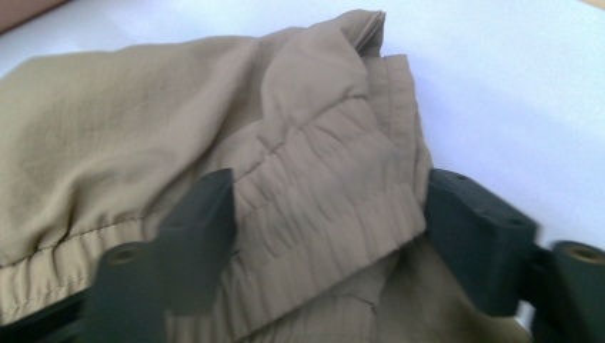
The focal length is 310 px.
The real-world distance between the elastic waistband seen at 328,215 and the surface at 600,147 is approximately 0.141 m.
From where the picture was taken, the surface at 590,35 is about 0.178 m away.
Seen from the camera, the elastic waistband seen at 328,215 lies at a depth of 0.099 m.
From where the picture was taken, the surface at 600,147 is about 0.144 m away.
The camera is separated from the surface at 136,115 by 0.167 m.
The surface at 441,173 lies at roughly 0.098 m from the camera.
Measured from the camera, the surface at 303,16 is 0.206 m away.
